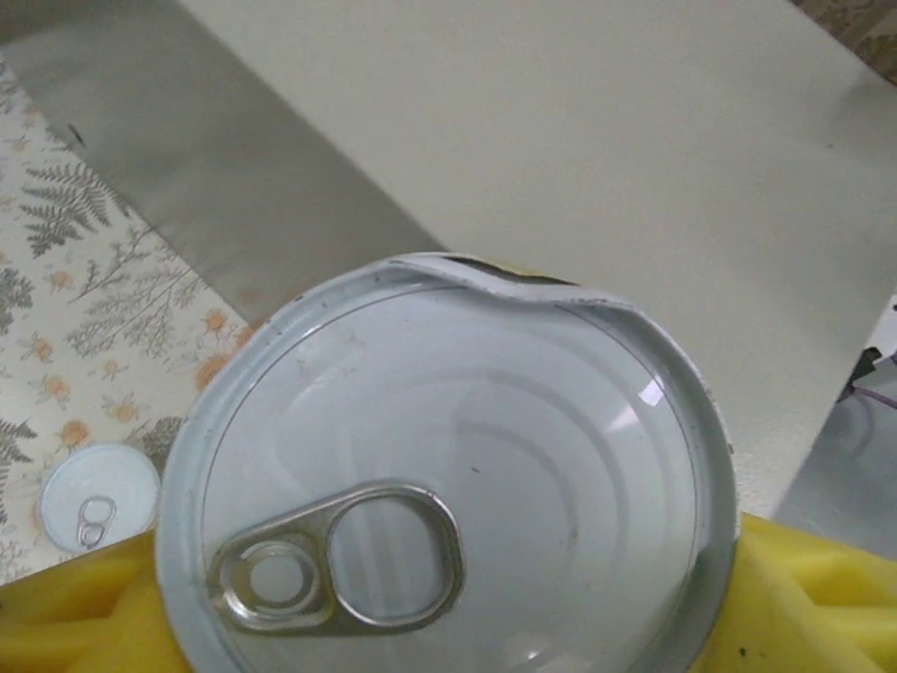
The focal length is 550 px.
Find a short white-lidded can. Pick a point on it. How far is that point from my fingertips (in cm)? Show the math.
Where the fingertips would meet: pixel (463, 537), depth ~ 9.4 cm
Short white-lidded can: pixel (459, 463), depth ~ 7.0 cm
Forward = object depth - fingertip depth = 7.0 - 9.4 = -2.4 cm
Right of the fingertips ~ -0.1 cm
Down from the fingertips ~ -1.8 cm
Straight-line distance = sqrt(forward**2 + right**2 + down**2) = sqrt((-2.4)**2 + (-0.1)**2 + (-1.8)**2) = 3.0 cm
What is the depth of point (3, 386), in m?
0.431
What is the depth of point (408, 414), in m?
0.069
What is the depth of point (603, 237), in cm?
17.5
